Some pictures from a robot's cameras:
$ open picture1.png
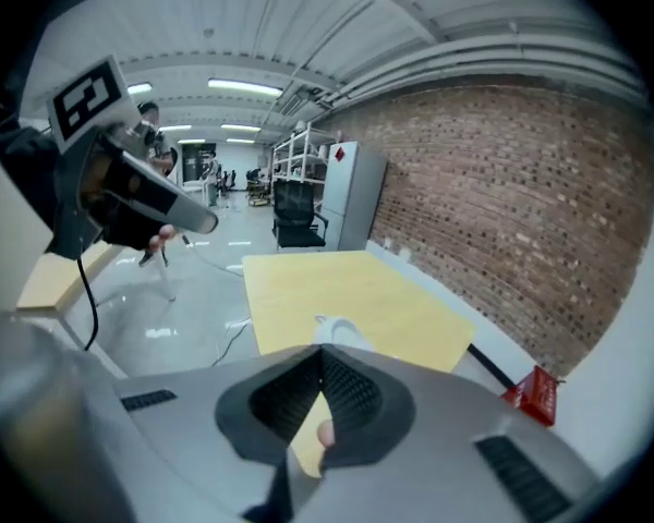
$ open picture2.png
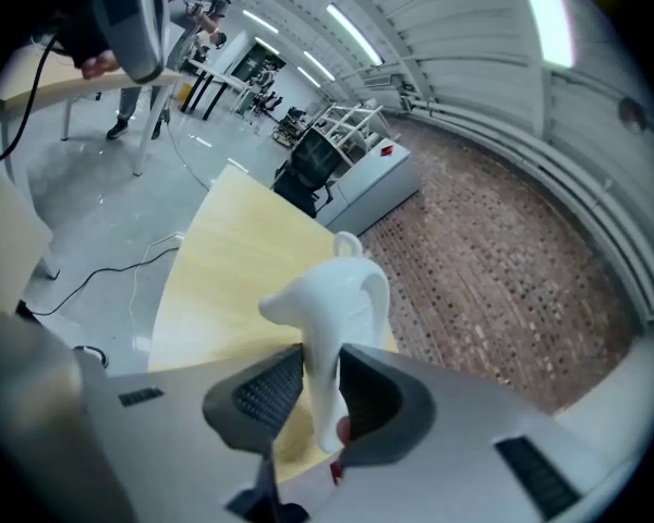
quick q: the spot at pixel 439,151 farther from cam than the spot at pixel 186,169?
yes

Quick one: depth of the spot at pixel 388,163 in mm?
around 1305 mm

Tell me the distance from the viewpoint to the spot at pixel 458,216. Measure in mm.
around 1225 mm

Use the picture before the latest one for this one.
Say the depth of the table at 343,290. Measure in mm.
around 431 mm

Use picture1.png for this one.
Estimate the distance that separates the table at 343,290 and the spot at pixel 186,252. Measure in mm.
around 2195 mm

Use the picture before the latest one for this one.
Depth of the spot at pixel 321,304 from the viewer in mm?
around 365 mm

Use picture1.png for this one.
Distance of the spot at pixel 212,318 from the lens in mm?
around 982 mm

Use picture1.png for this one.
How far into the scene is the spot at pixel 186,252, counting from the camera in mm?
around 1678 mm

